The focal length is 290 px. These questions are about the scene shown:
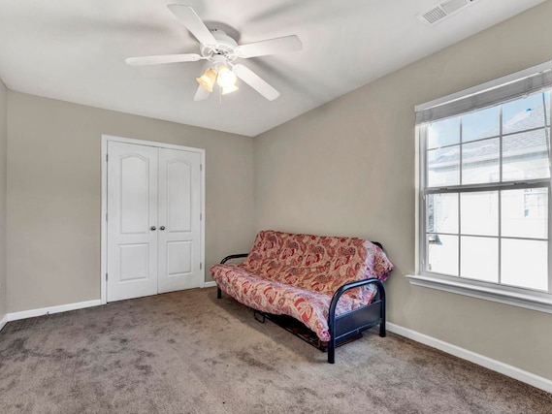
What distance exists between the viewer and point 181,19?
1.58 m

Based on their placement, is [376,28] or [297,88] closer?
[376,28]

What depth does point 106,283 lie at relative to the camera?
360cm

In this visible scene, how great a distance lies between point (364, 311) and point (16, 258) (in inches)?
143

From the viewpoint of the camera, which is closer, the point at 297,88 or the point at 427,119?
the point at 427,119

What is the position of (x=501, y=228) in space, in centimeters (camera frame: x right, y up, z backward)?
(163, -15, -205)

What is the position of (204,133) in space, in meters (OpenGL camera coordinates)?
(-1.10, 1.13, -4.38)

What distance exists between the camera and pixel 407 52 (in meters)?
2.38

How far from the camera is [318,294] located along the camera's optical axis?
2.57 meters

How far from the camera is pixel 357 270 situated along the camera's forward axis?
104 inches

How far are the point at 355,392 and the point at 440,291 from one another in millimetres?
1106

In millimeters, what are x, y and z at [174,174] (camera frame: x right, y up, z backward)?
(-1461, 475, -4102)

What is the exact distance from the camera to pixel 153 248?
3945 mm

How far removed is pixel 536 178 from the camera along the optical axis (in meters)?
1.87

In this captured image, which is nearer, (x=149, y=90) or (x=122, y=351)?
(x=122, y=351)

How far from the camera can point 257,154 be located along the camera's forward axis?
15.7 feet

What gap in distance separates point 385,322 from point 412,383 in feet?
2.69

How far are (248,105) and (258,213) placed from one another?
185 centimetres

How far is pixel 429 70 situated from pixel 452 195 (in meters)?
1.09

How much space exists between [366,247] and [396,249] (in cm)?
28

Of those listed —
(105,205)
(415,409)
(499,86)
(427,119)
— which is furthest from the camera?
(105,205)

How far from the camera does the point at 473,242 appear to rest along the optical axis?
2211 mm

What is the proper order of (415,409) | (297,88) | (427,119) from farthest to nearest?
(297,88) > (427,119) > (415,409)
